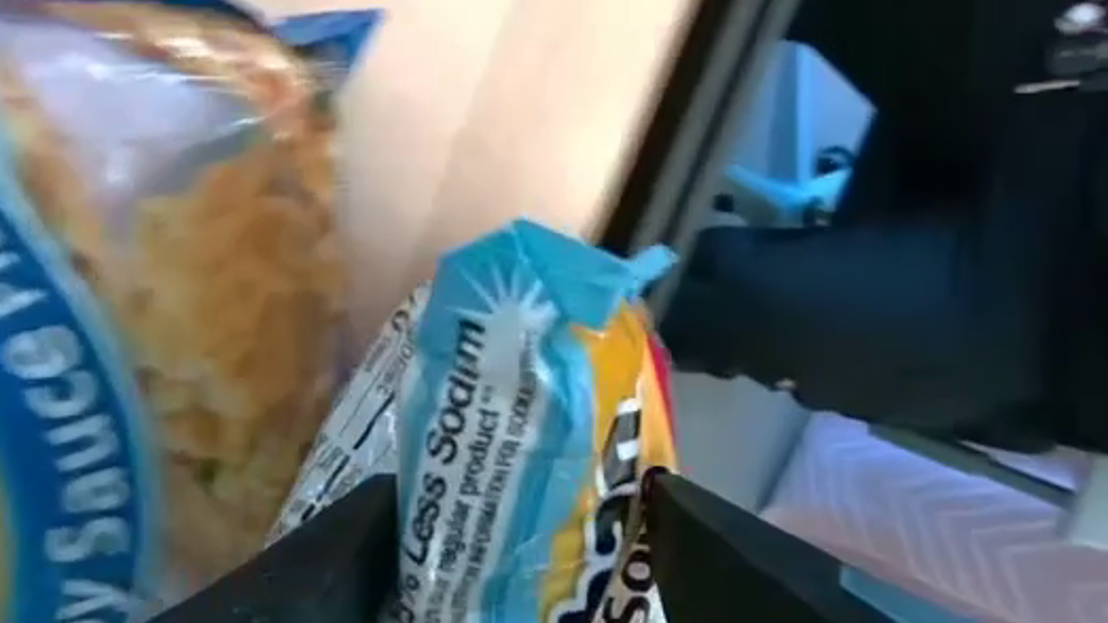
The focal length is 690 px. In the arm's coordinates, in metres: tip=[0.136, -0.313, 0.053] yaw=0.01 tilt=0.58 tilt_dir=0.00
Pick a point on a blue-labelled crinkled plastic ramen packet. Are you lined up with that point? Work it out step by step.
Blue-labelled crinkled plastic ramen packet: at (62, 285)
Where the gripper would land: (520, 499)
Error right in the image: about -0.057 m
Error up in the image: about 0.038 m
Image right, in the arm's axes = (cos(yaw), sin(yaw)) = (cos(0.01), sin(0.01)) = (1.000, 0.010)
Image up, in the arm's axes = (-sin(yaw), cos(yaw)) = (-0.010, 1.000)
Move = error right * image right + error up * image up = -0.057 * (1.000, 0.010) + 0.038 * (-0.010, 1.000) = (-0.057, 0.037) m
Target = tip + move = (0.136, -0.313) + (-0.057, 0.037) = (0.079, -0.276) m
Length of the move = sqrt((-0.057)^2 + 0.037^2) = 0.068 m
Lined up (within 0.02 m)? 0.068 >= 0.02, so no
